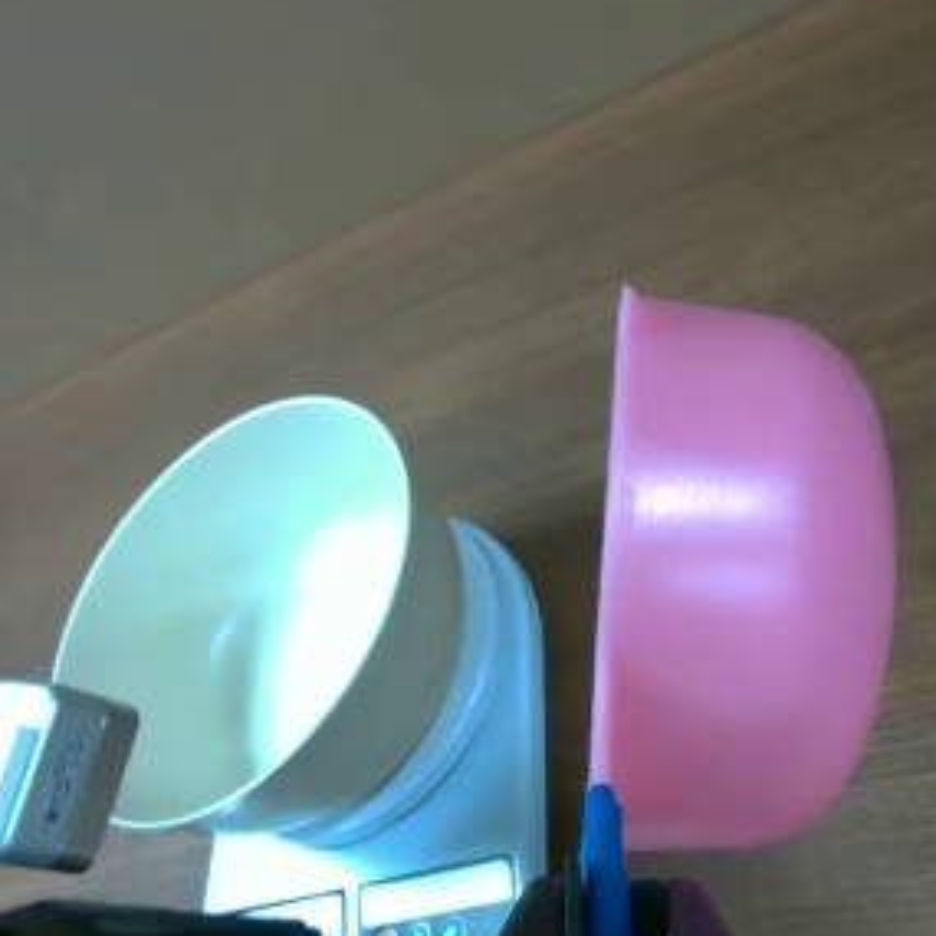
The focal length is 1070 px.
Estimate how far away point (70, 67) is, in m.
0.553
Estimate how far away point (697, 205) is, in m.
0.510
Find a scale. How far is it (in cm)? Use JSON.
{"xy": [408, 871], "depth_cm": 38.0}
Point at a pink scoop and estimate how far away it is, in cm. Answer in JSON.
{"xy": [743, 638], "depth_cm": 10.2}
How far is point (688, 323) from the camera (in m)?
0.116
